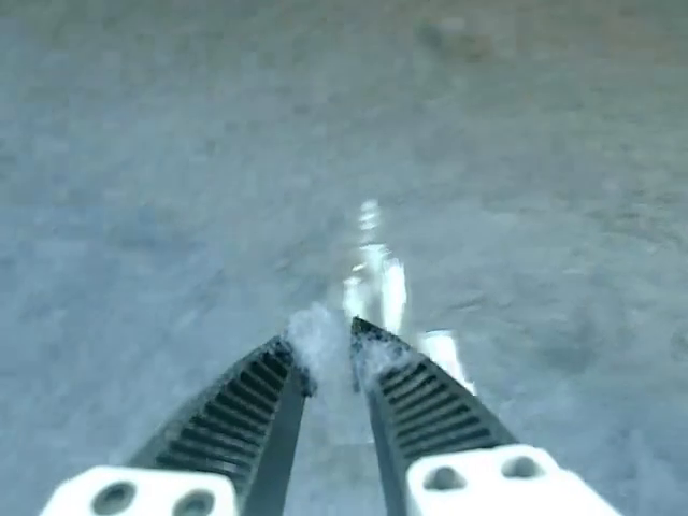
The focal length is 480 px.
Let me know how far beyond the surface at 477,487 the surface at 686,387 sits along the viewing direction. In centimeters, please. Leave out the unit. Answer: 16
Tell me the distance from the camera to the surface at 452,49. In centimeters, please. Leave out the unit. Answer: 30
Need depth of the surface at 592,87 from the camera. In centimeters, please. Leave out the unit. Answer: 30
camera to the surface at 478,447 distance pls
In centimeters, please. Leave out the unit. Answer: 8
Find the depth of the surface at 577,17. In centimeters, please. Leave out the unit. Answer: 32
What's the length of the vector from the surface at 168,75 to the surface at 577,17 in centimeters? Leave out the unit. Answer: 26
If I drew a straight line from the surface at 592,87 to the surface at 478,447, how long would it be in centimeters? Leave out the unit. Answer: 28
